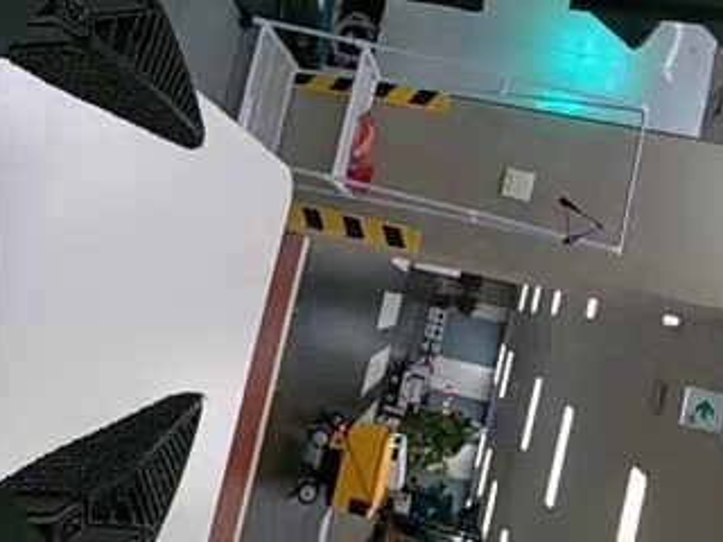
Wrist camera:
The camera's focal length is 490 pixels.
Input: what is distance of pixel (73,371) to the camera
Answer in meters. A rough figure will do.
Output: Roughly 0.32 m.
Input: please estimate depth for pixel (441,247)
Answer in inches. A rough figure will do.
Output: The depth is 82 in.
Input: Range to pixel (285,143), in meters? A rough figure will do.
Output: Pixel (285,143) sits about 2.27 m away.
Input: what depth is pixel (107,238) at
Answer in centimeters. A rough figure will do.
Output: 33 cm or so.
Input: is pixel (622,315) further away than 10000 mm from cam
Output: no
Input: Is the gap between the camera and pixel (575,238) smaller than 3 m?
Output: yes
